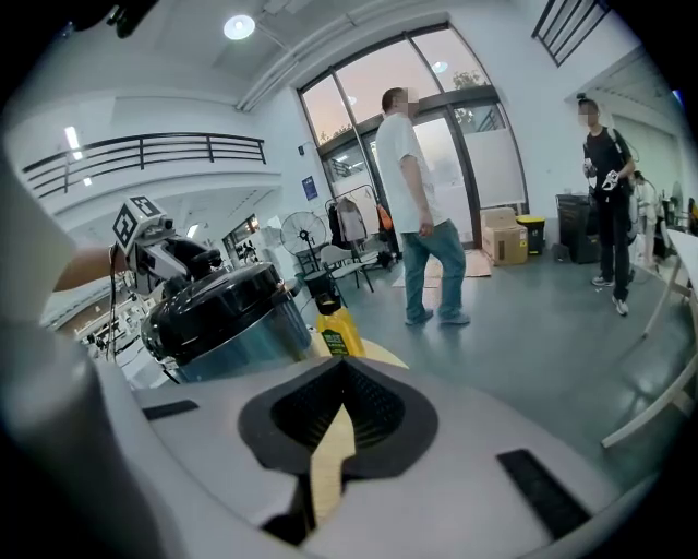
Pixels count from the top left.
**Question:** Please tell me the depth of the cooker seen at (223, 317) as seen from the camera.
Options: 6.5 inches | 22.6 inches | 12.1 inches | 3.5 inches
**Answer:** 6.5 inches

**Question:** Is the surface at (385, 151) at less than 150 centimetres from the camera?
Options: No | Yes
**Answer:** Yes

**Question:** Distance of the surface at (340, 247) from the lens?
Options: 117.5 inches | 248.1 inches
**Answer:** 117.5 inches

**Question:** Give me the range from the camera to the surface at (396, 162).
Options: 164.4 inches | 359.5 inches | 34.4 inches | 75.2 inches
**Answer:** 34.4 inches

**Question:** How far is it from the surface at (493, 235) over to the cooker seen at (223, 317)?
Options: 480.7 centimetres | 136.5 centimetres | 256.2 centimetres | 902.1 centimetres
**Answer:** 256.2 centimetres

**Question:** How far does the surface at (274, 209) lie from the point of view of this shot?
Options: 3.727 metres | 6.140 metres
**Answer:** 3.727 metres

